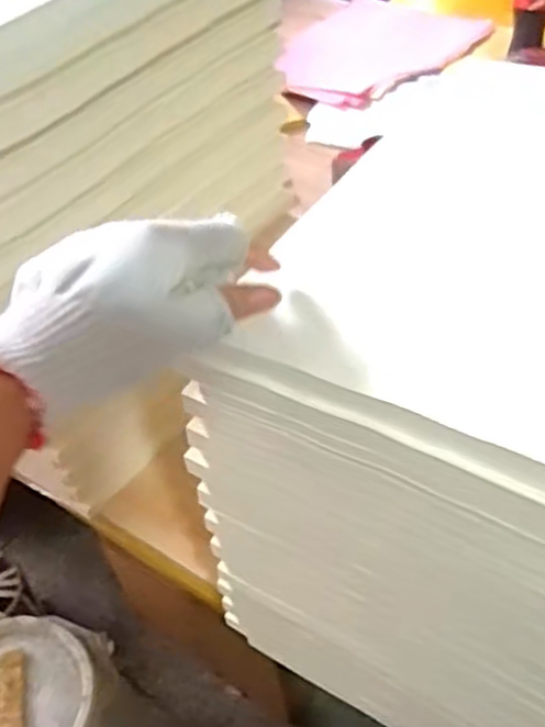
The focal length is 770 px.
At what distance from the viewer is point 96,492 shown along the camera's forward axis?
78.1 centimetres

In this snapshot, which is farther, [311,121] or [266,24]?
[311,121]

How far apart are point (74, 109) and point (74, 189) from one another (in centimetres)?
6.2

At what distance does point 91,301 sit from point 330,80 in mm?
1157

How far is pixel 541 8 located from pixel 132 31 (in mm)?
904

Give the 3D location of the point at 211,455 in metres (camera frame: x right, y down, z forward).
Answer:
(-0.038, 0.058, 0.488)

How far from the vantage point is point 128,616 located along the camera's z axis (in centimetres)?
157.7

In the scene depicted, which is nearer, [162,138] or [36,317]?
[36,317]

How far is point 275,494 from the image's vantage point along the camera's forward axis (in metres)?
0.476

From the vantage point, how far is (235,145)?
767mm

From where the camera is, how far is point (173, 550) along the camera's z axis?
78.5 centimetres

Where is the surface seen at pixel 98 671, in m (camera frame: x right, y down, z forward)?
(-0.231, 0.411, 1.024)

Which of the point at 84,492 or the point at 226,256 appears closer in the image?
the point at 226,256

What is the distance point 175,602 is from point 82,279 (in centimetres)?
131.1

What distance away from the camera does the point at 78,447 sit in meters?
0.716

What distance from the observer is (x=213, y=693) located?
144.7 centimetres

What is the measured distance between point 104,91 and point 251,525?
355 millimetres

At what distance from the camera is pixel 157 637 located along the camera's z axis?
1543mm

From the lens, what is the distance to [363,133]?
49.77 inches

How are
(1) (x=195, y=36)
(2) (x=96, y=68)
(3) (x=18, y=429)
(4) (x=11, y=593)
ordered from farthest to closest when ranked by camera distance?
(4) (x=11, y=593), (1) (x=195, y=36), (2) (x=96, y=68), (3) (x=18, y=429)

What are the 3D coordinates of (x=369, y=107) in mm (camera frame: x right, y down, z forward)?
(159, -416, 1275)

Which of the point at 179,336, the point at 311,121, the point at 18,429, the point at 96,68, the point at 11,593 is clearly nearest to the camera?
the point at 18,429

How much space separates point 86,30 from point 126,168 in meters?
0.118
